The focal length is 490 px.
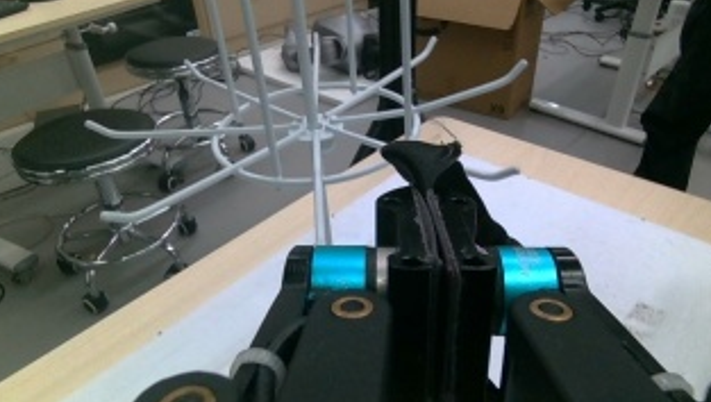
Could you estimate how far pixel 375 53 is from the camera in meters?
2.533

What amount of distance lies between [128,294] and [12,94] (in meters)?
0.839

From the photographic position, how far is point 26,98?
168.1cm

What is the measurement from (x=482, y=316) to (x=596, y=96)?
2560mm

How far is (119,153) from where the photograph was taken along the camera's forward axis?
1.169 m

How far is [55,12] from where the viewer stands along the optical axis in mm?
1358

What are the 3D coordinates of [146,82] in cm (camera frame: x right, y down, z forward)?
(-111.8, -63.4, 266.9)

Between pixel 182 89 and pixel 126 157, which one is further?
pixel 182 89

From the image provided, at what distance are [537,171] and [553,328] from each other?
581mm

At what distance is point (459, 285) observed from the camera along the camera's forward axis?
8.0cm

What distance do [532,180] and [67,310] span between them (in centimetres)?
128.0

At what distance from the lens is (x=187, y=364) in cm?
37.5

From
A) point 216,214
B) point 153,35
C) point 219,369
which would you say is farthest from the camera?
point 153,35

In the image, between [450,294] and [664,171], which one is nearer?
[450,294]

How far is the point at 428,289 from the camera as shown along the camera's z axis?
81 millimetres

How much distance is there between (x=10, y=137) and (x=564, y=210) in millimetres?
2507

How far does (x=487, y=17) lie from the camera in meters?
1.926

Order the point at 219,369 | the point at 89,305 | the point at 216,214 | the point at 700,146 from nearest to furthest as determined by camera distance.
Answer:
the point at 219,369, the point at 89,305, the point at 216,214, the point at 700,146

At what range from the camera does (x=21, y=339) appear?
1249 millimetres

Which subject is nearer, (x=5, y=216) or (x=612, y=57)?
(x=5, y=216)

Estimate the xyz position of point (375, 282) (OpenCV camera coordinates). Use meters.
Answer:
(0.004, 0.014, 0.086)

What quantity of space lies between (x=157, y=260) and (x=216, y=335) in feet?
3.897

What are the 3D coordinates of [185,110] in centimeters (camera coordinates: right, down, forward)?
(-63.1, -33.8, 184.8)
